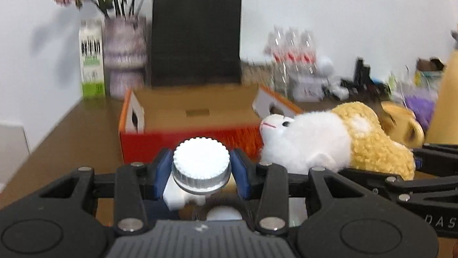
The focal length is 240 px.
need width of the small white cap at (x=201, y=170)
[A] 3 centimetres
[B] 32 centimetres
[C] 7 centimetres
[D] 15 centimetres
[A] 3 centimetres
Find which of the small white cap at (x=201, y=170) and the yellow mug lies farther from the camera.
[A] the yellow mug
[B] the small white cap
[A] the yellow mug
